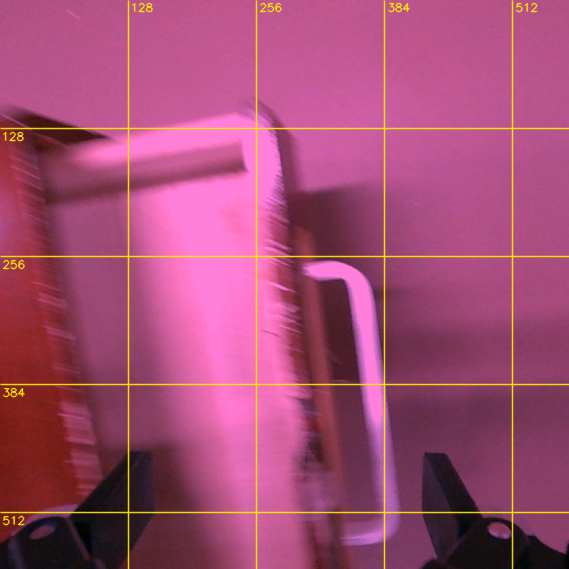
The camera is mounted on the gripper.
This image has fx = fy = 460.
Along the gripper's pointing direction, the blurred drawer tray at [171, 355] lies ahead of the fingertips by 14.0cm.
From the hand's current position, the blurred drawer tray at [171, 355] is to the left.
